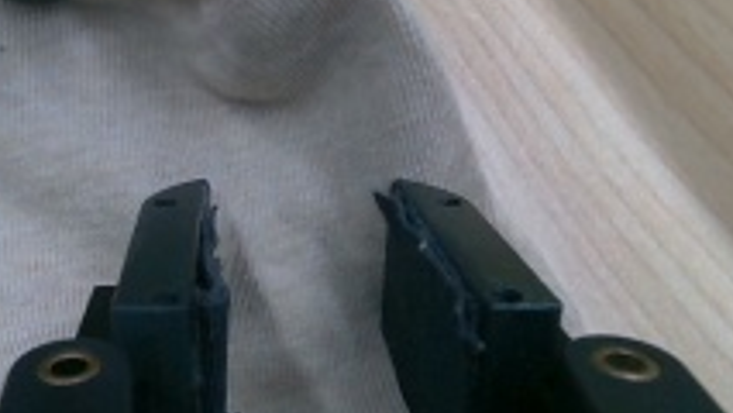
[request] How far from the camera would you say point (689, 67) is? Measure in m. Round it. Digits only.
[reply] 0.15
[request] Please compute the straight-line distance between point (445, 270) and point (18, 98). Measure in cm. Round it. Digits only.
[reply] 8
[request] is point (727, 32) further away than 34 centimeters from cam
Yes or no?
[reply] No
